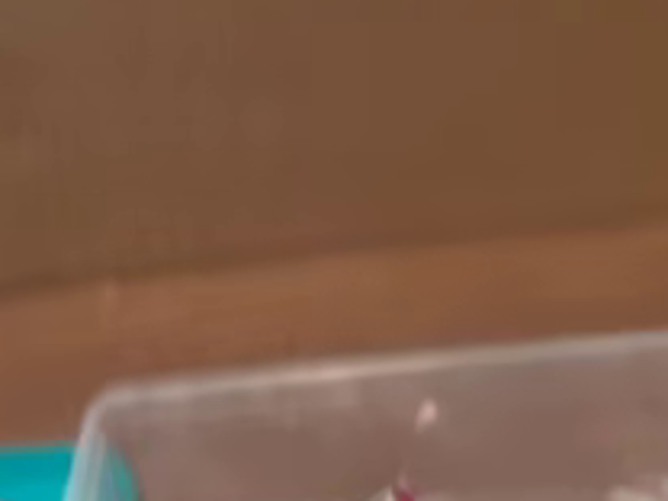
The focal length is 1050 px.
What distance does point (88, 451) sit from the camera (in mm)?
500

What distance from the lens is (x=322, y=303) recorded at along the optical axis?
72.1 cm

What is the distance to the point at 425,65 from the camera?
67.2 centimetres

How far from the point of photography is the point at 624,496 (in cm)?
57.4

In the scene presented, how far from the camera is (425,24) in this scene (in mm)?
651

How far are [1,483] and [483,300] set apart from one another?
1.072 feet

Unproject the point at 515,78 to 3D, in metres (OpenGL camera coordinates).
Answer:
(0.119, 0.113, -0.685)

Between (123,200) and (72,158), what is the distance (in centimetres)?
4.8

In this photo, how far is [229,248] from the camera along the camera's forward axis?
752 millimetres

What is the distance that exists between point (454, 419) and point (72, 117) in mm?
314

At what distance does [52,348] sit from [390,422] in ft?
0.90

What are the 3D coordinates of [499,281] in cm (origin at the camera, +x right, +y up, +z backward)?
(11.3, -2.0, -72.4)

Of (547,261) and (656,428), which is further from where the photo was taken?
(547,261)

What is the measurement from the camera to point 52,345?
70.8 cm

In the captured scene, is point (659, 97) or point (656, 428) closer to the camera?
point (656, 428)

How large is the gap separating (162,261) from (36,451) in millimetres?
184

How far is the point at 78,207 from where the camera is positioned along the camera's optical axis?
0.72 metres

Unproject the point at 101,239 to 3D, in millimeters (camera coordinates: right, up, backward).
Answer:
(-165, 8, -735)

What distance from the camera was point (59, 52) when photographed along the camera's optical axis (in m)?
0.64

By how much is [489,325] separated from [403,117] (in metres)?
0.15
